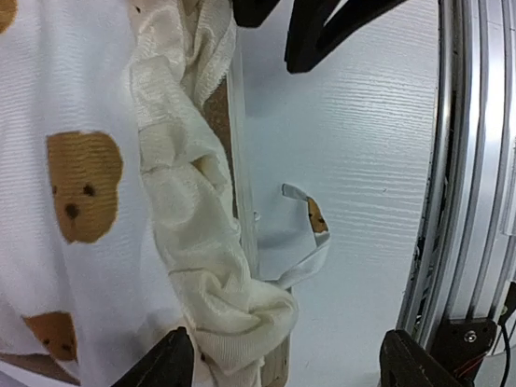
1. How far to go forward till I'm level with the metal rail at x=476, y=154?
7 in
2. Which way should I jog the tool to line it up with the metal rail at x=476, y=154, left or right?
right
